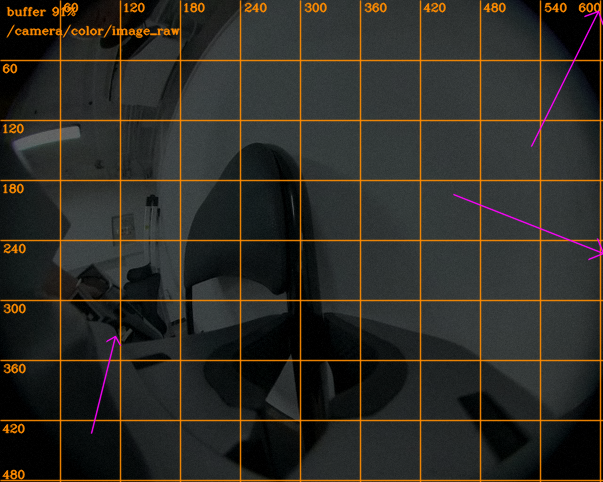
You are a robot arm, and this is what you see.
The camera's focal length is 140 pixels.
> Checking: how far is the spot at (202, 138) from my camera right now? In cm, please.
About 32.6cm
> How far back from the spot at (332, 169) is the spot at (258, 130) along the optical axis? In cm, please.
About 4.5cm
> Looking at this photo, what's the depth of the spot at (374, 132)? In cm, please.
About 11.6cm
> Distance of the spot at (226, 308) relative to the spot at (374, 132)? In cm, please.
About 53.8cm
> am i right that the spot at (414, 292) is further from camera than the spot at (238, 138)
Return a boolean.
False
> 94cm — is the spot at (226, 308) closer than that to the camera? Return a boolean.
True
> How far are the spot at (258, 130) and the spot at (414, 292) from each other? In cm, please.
About 31.2cm
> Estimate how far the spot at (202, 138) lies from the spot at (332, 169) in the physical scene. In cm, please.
About 45.1cm
